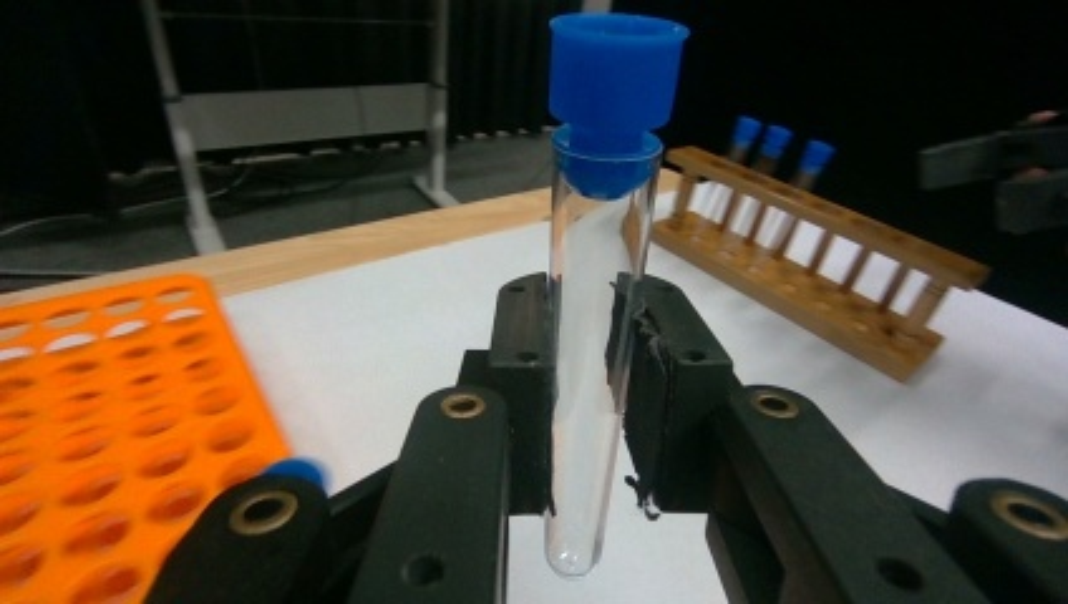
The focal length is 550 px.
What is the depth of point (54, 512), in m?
0.183
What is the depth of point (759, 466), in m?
0.062
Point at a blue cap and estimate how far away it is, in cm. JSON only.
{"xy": [618, 51], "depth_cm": 5.5}
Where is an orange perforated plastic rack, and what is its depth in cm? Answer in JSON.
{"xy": [139, 429], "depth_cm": 21.6}
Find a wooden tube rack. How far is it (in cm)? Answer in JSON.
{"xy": [887, 338], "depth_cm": 39.7}
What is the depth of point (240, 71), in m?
1.679
